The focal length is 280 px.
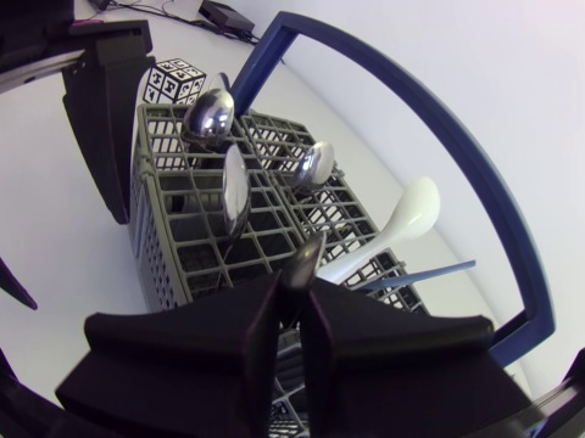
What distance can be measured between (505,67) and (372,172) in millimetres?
389

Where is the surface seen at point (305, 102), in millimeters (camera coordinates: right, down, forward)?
(31, -280, 627)

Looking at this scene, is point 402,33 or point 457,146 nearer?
point 457,146

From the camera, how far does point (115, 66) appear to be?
0.09 m

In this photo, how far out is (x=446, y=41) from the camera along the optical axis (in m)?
0.45

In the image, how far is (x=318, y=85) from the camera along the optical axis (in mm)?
712

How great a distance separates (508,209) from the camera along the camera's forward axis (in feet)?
0.21

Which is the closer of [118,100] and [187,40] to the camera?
[118,100]

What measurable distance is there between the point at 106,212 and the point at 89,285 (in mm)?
75

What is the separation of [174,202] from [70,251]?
0.14 m

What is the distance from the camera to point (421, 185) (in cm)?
13.1

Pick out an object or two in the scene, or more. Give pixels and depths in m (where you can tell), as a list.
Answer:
- white plastic spoon [413, 209]: 0.126 m
- metal utensil [307, 258]: 0.084 m
- thin blue stick [447, 269]
- marker cube [176, 80]: 0.306 m
- blue handle [450, 134]: 0.074 m

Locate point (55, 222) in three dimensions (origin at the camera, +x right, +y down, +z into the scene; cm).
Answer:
(-21.0, 0.6, 17.9)

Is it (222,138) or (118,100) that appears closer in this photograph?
(118,100)

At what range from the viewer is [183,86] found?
318 millimetres

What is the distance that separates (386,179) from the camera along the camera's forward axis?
1.907 feet

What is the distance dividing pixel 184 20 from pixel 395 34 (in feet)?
1.99

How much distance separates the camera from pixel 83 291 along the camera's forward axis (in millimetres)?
166
